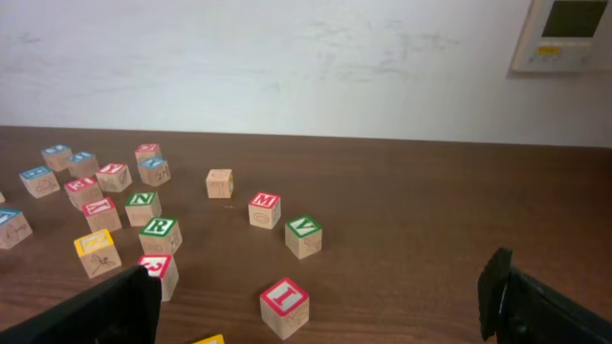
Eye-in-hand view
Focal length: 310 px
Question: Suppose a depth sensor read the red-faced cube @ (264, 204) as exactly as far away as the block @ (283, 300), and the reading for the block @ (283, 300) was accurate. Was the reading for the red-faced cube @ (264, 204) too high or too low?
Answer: Too low.

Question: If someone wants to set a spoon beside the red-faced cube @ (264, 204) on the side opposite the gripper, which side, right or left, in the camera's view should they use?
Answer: Left.

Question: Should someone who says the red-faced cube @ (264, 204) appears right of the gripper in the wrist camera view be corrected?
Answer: Yes.

